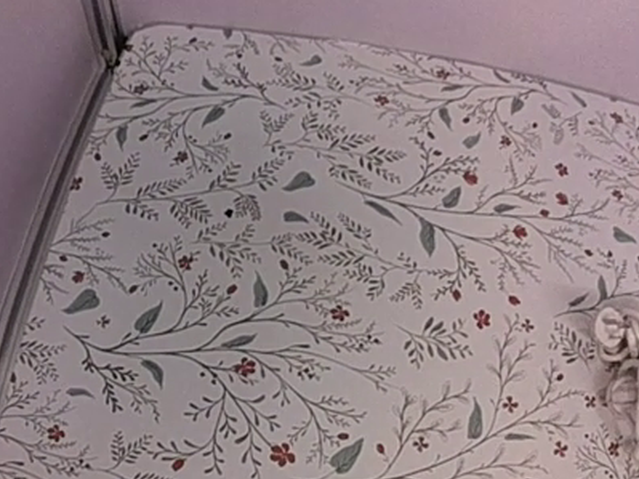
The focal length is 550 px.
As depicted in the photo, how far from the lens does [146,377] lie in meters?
0.411

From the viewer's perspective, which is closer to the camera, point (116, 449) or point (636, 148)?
point (116, 449)

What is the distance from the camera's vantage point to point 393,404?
423 millimetres

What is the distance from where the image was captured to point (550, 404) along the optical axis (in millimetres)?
435

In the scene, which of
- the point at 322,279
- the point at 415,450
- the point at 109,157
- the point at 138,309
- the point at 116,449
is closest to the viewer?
the point at 116,449

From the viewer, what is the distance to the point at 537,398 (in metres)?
0.437

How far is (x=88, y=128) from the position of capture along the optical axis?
0.531m

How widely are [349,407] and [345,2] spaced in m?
0.421

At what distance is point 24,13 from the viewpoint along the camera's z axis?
0.422 metres

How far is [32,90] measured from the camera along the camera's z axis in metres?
0.470

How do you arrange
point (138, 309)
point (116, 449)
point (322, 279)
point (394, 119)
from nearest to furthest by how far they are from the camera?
point (116, 449)
point (138, 309)
point (322, 279)
point (394, 119)

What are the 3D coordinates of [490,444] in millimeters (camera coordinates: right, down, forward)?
(143, 167, 414)

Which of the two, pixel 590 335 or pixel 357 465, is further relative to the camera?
pixel 590 335

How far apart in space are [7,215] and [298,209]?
27.7 centimetres

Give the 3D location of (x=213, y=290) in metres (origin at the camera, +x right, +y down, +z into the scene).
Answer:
(-0.089, 0.043, 0.452)

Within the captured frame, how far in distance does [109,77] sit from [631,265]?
0.613 metres

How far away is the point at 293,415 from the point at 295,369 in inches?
1.49

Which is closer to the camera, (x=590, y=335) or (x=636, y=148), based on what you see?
(x=590, y=335)

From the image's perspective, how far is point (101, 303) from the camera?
435mm

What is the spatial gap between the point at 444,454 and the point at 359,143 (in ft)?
1.003

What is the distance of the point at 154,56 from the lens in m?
0.577

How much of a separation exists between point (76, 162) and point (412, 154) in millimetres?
339

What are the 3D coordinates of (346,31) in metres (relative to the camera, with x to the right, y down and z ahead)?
(0.034, -0.241, 0.603)
